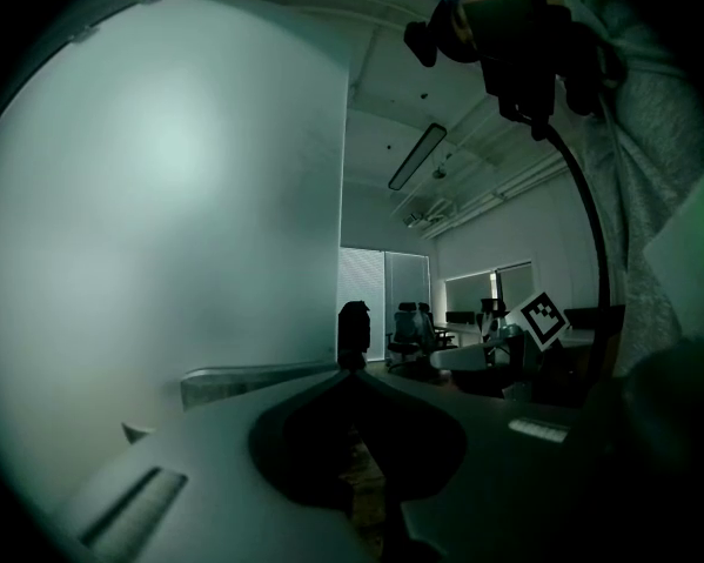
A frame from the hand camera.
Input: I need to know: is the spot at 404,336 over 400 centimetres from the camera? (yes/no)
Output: no
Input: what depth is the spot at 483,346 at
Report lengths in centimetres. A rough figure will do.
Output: 20 centimetres
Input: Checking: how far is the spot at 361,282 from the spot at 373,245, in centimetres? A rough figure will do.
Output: 81 centimetres
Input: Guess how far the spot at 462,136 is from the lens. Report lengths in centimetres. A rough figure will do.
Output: 180 centimetres
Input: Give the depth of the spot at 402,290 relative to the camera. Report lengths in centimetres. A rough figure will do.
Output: 356 centimetres
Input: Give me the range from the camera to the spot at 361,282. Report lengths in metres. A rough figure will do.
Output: 3.40 metres
